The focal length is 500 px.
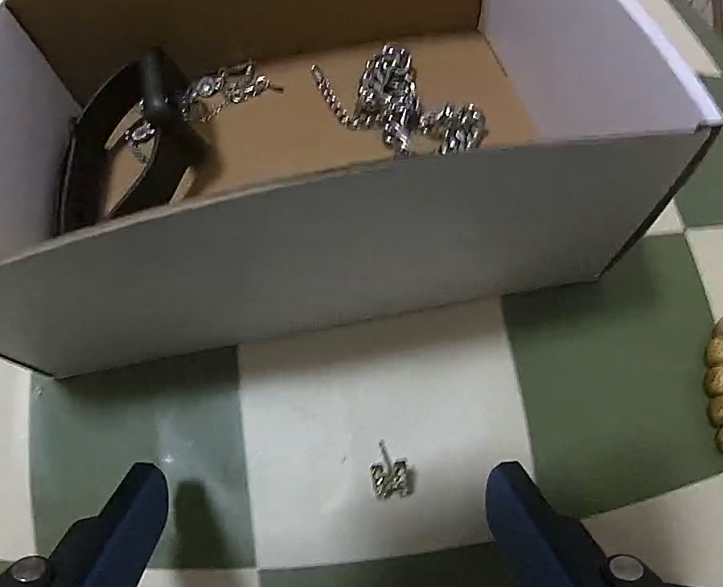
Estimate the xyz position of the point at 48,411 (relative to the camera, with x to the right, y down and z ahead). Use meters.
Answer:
(-0.099, 0.036, 0.130)

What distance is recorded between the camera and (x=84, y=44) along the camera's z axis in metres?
0.145

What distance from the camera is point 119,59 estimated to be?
0.157 m

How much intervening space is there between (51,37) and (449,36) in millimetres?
152

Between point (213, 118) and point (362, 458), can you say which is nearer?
point (362, 458)

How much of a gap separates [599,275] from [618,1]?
0.259 feet

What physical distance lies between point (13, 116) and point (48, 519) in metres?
0.129

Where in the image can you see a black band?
(117,166)

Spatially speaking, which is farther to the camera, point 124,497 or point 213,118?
point 213,118

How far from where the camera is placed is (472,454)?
0.120 m

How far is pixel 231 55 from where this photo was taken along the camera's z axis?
171mm

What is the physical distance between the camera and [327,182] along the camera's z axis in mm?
73

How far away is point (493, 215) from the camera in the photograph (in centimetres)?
9.3

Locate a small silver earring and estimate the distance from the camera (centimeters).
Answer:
(392, 478), 11.8 centimeters

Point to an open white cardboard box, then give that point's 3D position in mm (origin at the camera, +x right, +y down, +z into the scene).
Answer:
[289, 255], at (-14, -7, 93)

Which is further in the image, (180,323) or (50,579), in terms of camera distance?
(180,323)

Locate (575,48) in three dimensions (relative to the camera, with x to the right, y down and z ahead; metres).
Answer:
(0.060, -0.068, 0.115)

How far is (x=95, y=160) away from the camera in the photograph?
0.514 feet

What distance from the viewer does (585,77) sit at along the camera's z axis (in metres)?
0.115

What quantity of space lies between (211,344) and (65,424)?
0.056 metres
